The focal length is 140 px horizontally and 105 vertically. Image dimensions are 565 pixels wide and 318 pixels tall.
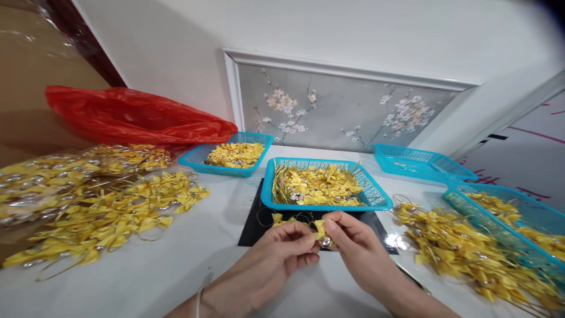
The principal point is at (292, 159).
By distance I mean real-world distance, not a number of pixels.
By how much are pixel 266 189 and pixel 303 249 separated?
16.0 cm

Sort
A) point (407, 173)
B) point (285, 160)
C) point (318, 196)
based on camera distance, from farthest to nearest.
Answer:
point (407, 173)
point (285, 160)
point (318, 196)

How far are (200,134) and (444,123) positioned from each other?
34.42 inches

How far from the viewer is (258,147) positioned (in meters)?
0.518

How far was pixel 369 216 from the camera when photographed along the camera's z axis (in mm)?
329

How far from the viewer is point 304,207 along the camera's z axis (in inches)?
12.19

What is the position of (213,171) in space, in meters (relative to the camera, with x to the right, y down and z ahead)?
(-0.215, 0.044, 0.383)

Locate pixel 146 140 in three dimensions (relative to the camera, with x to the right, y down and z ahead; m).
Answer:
(-0.332, -0.059, 0.320)

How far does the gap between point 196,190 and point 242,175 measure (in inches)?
4.42

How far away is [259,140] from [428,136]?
0.705 metres

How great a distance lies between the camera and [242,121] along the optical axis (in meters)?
0.543

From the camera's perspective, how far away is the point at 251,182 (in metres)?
0.396

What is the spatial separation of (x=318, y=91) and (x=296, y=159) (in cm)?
31.0

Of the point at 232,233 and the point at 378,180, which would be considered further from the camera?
the point at 378,180

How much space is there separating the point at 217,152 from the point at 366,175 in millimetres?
475

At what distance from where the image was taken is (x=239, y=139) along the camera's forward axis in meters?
0.577

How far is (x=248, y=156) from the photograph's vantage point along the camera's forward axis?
1.530 feet

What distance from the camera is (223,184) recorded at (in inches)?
14.88

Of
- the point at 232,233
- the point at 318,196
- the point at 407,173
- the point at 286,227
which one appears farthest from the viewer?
the point at 407,173

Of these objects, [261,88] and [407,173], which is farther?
[407,173]

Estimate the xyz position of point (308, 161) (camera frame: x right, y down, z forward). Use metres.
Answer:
(0.048, 0.009, 0.428)

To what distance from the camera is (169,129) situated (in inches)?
13.31

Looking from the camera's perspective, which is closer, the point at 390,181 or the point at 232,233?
the point at 232,233
